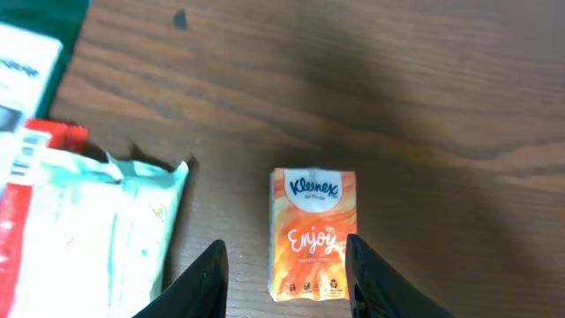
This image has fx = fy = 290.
Query: Lateral offset direction of the mint-green packet at (97, 230) relative to the TCP: left or right? Tell me briefly.
Result: Left!
Query: Is the mint-green packet at (97, 230) beyond where the jaws end up after a 91mm advance along their pointing direction?
Result: No
